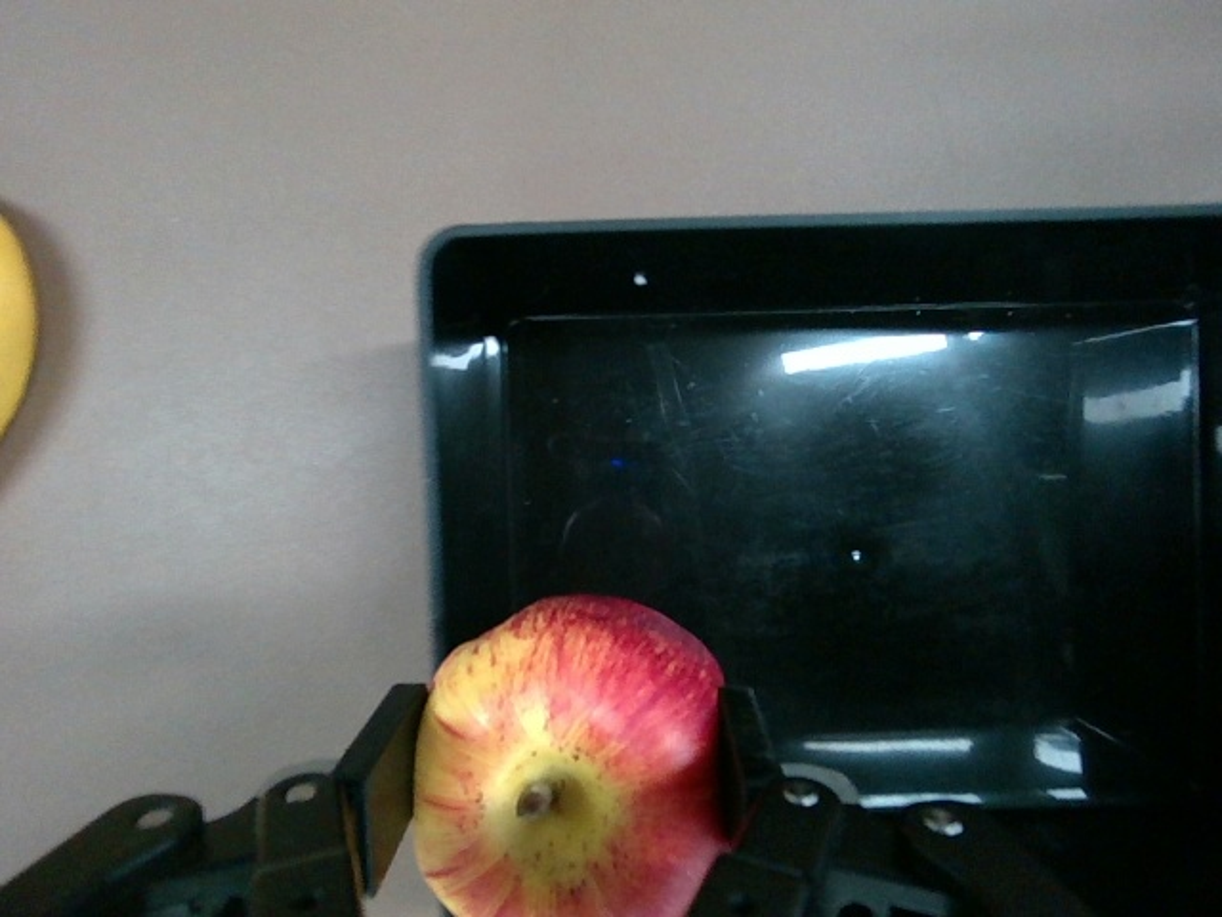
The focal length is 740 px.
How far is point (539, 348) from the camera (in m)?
0.319
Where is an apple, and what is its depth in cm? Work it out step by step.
Location: (566, 749)
Edge pixels: (417, 756), (715, 756)
Apparent size = 715 - 417 = 298 px
Physical size ≈ 5.6 cm
Depth = focal length · physical size / apparent size = 740 · 5.6 / 298 = 13.9 cm
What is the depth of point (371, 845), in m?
0.126
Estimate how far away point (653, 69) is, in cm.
32.0
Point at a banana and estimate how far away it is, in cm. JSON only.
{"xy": [20, 314], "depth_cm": 30.5}
